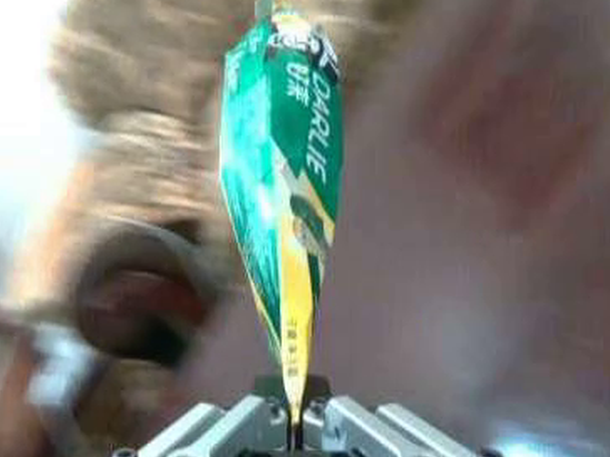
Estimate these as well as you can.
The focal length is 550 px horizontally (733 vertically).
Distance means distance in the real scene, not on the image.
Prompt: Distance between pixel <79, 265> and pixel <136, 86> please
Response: 0.58 m

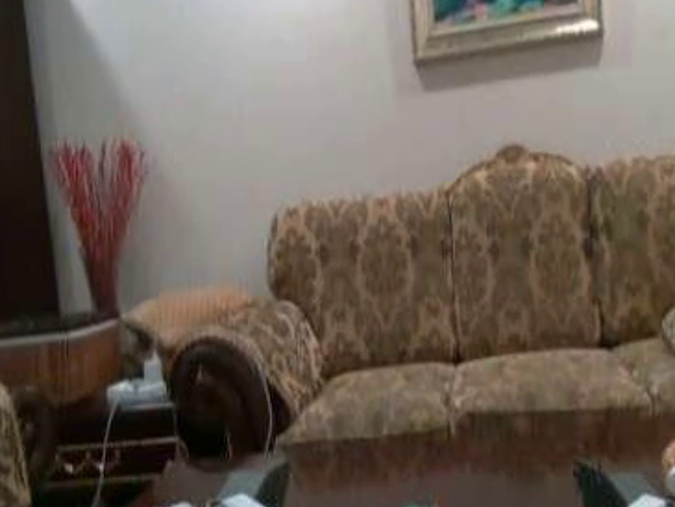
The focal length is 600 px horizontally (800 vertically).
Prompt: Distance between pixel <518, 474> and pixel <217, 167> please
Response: 2.07 m

